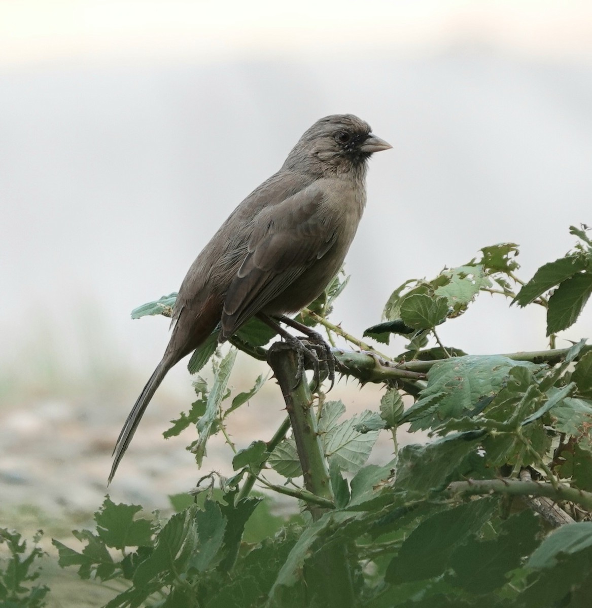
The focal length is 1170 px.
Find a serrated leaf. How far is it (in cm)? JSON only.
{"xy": [460, 388], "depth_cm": 55.6}
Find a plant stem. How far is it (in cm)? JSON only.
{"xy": [302, 423], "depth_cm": 59.8}
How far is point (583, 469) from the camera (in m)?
0.557
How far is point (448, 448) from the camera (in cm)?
50.1
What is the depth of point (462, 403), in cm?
54.9
